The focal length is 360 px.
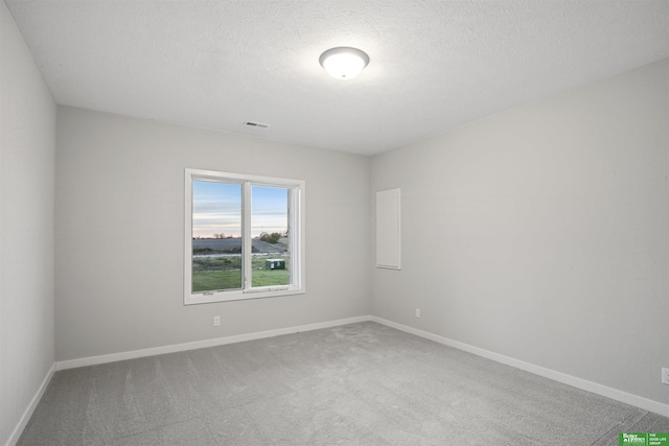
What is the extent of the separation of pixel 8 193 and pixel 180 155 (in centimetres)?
216

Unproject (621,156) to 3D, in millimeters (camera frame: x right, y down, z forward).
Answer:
(2315, -540, 2895)

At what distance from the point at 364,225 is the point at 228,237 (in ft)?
7.00

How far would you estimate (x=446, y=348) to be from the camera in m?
4.23

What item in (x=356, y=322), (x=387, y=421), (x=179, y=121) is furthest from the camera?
(x=356, y=322)

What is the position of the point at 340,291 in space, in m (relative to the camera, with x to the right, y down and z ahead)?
(0.09, 1.04, 5.42)

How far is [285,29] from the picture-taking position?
2.30 meters

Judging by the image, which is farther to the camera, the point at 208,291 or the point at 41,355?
the point at 208,291

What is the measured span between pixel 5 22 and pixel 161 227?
7.71 feet

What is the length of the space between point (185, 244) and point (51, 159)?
1502 mm

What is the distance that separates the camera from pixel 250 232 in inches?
188

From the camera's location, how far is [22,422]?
2.39m

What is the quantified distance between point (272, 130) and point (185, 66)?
1.70m

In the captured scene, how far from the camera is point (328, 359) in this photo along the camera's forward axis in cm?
384

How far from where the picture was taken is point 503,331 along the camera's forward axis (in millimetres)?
3752

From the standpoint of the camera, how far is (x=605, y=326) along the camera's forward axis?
2957 mm

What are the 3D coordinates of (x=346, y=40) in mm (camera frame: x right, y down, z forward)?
(81, -1229, 2410)

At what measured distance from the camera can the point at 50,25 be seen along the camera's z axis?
89.3 inches

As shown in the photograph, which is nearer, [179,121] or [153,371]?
[153,371]

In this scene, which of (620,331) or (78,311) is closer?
(620,331)

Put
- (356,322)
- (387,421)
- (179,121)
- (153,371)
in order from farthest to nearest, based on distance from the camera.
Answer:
(356,322), (179,121), (153,371), (387,421)

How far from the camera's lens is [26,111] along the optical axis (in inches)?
99.2

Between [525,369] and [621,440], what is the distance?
47.2 inches
